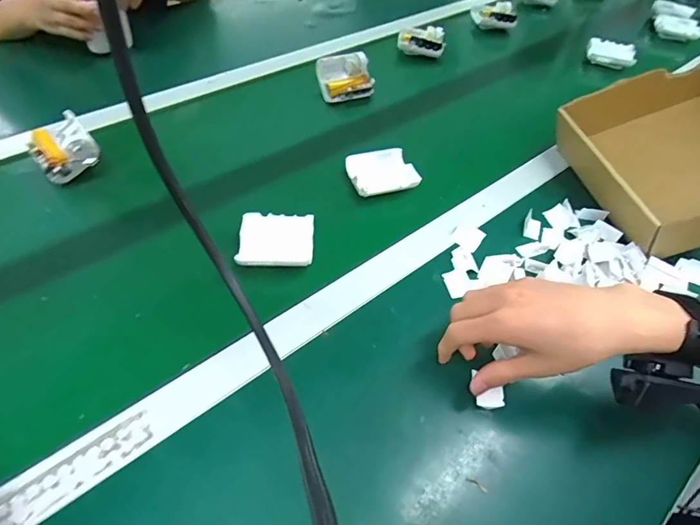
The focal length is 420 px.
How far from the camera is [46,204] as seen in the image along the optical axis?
1.617 ft

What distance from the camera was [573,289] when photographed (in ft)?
1.092

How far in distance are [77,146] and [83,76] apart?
0.982 feet

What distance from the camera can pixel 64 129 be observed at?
52.3 cm

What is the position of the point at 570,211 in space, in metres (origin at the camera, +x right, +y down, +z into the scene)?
(0.273, -0.063, 0.525)

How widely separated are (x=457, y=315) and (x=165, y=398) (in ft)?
0.873

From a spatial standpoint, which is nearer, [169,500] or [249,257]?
[169,500]

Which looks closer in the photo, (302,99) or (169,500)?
(169,500)

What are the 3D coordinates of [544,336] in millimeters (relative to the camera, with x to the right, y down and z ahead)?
(147, 56, 320)

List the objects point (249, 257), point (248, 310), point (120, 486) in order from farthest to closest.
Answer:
1. point (249, 257)
2. point (120, 486)
3. point (248, 310)

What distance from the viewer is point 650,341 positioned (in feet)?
1.013

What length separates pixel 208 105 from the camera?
63.1cm

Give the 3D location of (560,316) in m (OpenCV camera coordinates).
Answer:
(0.157, 0.041, 0.315)

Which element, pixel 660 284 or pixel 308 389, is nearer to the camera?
pixel 308 389

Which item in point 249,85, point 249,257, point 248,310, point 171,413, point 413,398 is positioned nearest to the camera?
point 248,310

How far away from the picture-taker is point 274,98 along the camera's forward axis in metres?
0.665

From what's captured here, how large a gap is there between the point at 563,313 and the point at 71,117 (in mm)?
598

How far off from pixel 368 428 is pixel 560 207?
1.172 ft

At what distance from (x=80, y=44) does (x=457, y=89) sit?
67.9 cm

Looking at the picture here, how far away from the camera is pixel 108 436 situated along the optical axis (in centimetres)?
34.4

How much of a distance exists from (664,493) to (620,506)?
0.038m

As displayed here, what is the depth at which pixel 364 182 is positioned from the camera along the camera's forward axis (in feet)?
1.715

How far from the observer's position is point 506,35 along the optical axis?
2.816 ft
